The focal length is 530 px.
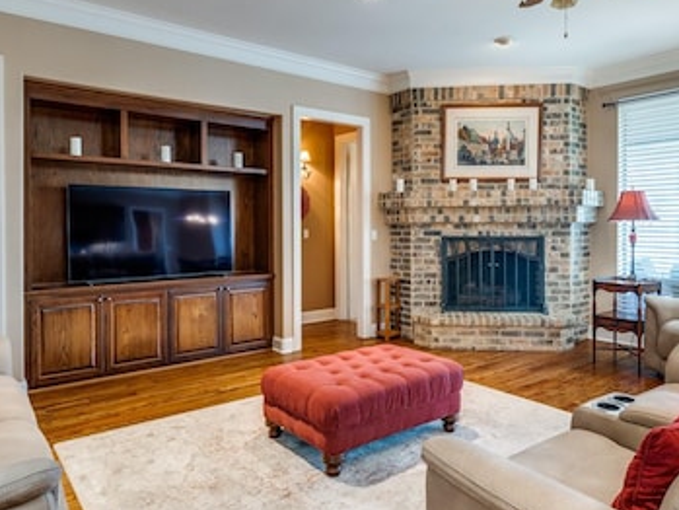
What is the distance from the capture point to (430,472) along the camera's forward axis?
4.73ft

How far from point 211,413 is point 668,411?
103 inches

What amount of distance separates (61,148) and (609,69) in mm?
5123

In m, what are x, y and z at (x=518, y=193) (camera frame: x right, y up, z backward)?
(1.82, 0.62, -5.18)

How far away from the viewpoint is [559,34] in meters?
4.19

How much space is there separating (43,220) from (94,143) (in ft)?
2.46

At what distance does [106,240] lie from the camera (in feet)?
14.3

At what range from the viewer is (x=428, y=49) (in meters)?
4.63

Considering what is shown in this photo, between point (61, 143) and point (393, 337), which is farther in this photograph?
point (393, 337)

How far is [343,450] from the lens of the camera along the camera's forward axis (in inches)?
102

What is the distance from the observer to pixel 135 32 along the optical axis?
13.6ft

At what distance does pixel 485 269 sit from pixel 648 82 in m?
2.40

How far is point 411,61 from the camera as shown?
16.4 ft

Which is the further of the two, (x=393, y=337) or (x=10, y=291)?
(x=393, y=337)

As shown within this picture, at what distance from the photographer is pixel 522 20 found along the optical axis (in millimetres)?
3902

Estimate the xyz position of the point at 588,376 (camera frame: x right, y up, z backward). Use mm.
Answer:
(2029, -977, -4181)

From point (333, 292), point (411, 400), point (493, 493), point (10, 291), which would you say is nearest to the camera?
point (493, 493)

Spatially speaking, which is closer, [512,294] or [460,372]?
[460,372]

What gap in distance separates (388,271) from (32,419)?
13.1 ft

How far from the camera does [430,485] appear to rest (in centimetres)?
146

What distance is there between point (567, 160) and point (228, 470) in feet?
14.1

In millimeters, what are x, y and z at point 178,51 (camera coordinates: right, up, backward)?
(-1321, 1694, -4378)

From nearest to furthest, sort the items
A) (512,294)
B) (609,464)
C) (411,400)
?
(609,464), (411,400), (512,294)
